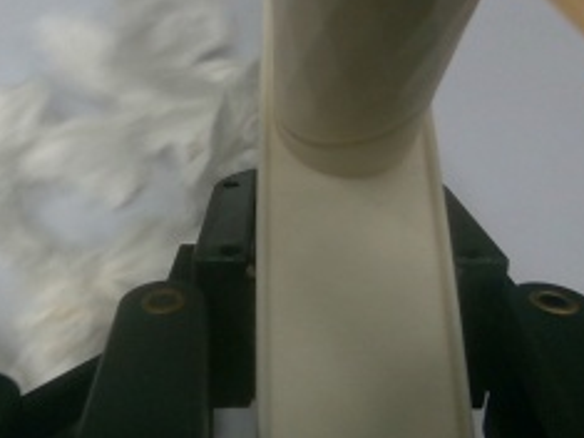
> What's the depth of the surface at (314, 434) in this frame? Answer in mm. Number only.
69
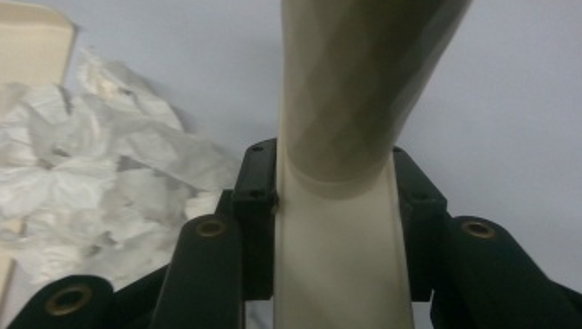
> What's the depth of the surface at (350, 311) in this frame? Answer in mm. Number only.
71
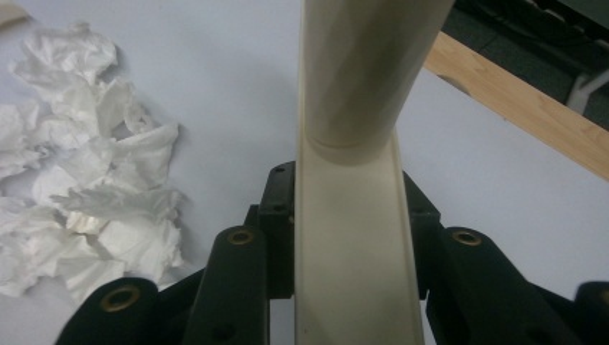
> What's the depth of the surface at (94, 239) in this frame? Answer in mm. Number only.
153
